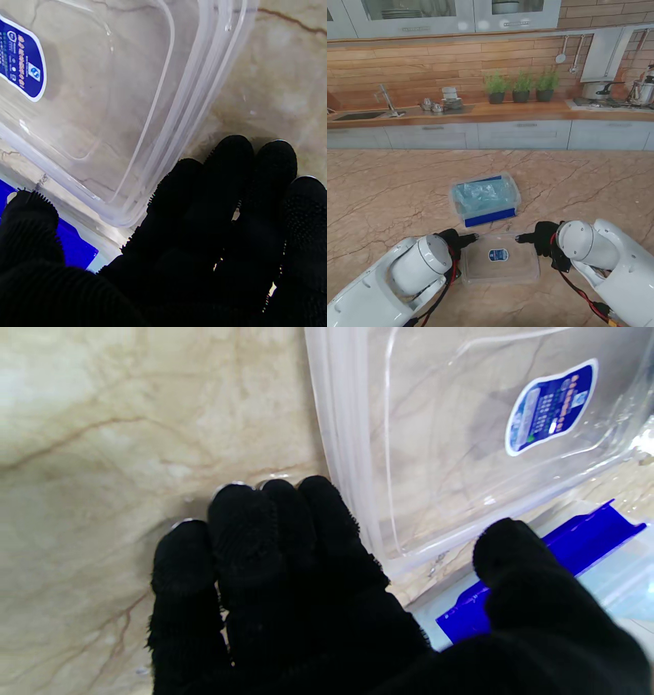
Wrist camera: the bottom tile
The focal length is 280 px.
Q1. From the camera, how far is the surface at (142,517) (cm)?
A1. 9.5 cm.

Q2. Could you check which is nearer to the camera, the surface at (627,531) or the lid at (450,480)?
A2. The lid at (450,480).

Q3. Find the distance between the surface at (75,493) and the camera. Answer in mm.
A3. 83 mm.

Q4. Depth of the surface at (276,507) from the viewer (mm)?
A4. 101 mm.

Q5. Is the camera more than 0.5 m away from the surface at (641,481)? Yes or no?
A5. No.

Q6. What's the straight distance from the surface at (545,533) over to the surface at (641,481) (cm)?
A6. 16.6 cm.

